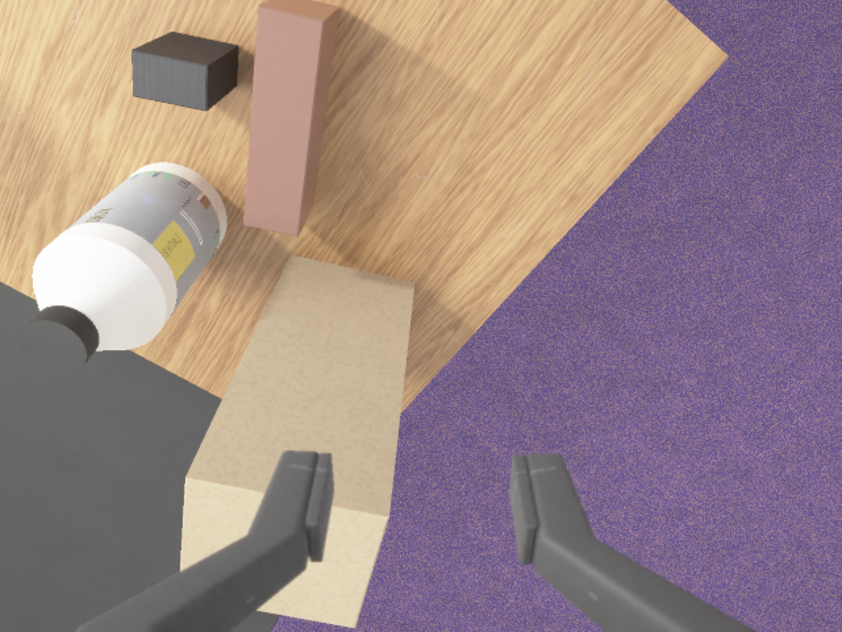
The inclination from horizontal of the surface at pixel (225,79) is 90 deg.
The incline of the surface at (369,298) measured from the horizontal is 90 deg.
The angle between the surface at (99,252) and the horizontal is 55 deg.
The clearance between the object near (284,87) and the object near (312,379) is 4.0 centimetres.
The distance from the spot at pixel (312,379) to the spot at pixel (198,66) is 16.6 centimetres.
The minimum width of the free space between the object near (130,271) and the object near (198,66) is 5.5 centimetres.
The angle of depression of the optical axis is 58 deg.
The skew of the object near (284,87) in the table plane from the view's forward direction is 8 deg.
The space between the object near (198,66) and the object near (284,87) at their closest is 2.1 centimetres.
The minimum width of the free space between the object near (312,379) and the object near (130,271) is 4.4 centimetres.
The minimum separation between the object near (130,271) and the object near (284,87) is 2.9 centimetres.
